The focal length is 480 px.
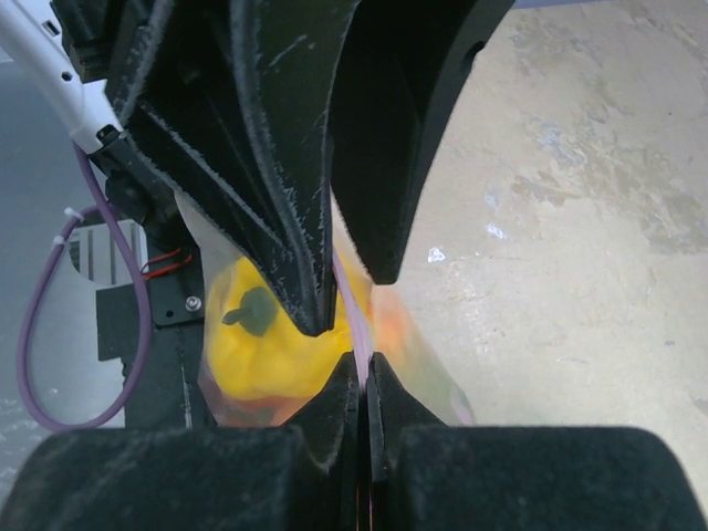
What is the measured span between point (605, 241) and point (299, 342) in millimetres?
412

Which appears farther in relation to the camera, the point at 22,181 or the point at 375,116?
the point at 22,181

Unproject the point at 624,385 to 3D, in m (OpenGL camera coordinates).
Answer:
(0.241, -0.107, -0.415)

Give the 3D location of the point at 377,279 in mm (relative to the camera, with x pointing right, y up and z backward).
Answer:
(8, -4, -155)

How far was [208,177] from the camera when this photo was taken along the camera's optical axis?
126 mm

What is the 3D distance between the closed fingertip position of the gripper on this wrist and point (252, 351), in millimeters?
61

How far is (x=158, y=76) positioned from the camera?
0.106 meters

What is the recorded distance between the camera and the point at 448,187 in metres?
0.503

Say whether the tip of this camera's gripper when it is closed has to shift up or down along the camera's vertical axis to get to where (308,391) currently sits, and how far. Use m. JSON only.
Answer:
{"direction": "down", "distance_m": 0.019}

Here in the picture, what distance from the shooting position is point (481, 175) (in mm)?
512

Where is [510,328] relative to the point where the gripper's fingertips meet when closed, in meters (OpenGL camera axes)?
(0.141, -0.029, -0.288)

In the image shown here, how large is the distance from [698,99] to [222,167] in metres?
0.682

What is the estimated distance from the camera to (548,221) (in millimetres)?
489

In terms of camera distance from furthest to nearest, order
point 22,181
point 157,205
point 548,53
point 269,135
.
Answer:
1. point 548,53
2. point 22,181
3. point 157,205
4. point 269,135

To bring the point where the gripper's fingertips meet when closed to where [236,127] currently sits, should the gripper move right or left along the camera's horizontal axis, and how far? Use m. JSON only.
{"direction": "left", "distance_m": 0.031}

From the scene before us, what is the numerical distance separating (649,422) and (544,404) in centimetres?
9.3

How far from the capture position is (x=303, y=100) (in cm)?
8.6

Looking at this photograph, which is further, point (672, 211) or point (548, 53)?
point (548, 53)

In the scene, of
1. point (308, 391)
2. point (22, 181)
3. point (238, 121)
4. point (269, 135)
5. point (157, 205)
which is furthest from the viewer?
point (22, 181)

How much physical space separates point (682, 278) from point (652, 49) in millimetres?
344

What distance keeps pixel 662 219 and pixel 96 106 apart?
1.738 feet

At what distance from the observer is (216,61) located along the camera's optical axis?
0.105 meters

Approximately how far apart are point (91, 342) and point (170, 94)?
361 millimetres

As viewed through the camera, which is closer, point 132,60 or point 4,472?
point 132,60

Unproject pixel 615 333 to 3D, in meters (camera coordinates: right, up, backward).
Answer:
(0.244, -0.063, -0.437)

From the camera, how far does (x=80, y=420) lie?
1.245ft

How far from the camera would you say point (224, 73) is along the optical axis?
107 millimetres
